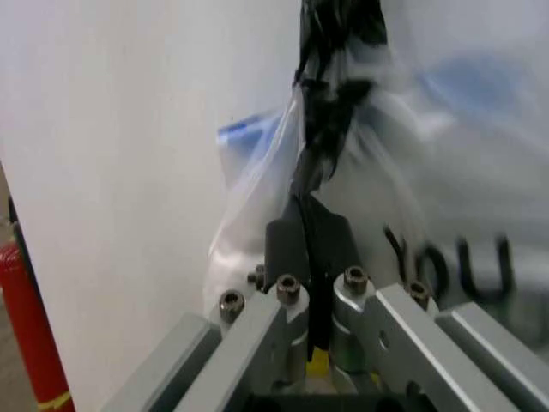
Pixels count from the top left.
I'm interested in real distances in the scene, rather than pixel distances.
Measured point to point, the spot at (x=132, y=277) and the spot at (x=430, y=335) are 48 centimetres apart.
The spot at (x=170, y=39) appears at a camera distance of 32 centimetres.
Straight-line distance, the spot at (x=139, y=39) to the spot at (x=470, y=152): 36 centimetres.
